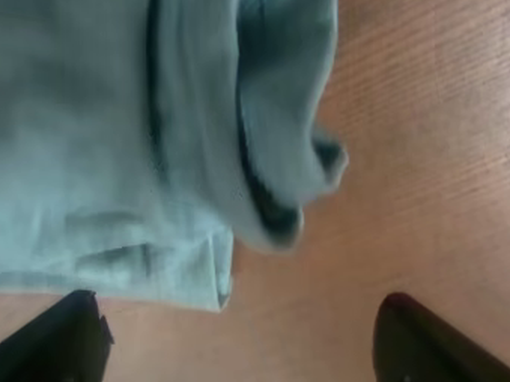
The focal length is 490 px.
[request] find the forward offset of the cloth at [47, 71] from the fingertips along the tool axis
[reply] 62 mm.
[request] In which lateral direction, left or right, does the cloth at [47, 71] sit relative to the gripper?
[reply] Left.
